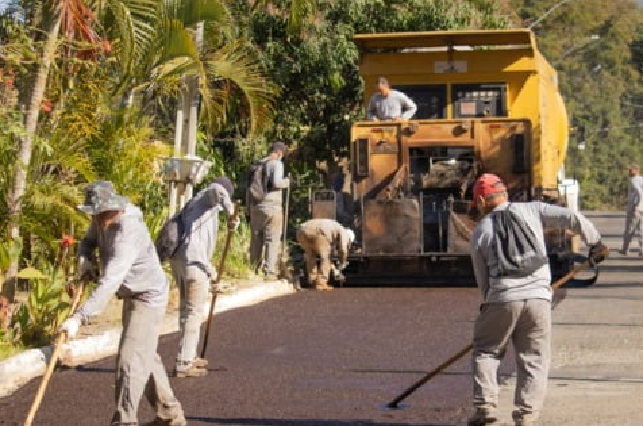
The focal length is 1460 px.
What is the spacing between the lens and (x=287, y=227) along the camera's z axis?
23166 millimetres

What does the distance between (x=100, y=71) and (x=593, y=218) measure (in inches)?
1818

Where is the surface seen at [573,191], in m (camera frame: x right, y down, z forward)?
(4.27, -0.37, 24.71)

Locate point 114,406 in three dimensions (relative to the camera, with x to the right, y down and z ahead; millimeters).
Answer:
(-1406, 1310, 9927)

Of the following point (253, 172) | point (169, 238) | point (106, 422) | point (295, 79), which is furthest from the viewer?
point (295, 79)

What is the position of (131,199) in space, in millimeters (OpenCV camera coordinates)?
(-1939, -138, 14969)

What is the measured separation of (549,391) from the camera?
10.3 m

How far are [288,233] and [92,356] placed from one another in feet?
37.4

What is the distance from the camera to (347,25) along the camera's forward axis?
80.4 feet

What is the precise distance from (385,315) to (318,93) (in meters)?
9.29

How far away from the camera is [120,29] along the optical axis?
13283 mm

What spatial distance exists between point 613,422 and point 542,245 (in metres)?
1.20

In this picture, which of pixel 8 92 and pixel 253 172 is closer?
pixel 8 92

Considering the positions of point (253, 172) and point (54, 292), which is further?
point (253, 172)

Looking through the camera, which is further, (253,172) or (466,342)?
(253,172)

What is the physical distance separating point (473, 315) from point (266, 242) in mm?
4629

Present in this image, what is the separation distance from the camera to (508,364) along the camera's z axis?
11829 millimetres

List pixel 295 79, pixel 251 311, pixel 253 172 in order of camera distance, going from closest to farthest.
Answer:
pixel 251 311 → pixel 253 172 → pixel 295 79

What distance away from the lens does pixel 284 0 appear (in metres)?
23.9

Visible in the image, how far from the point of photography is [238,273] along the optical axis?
18.9 metres

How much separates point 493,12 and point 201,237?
17682mm

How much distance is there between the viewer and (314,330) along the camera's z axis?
1454cm

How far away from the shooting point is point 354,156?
20.4 meters
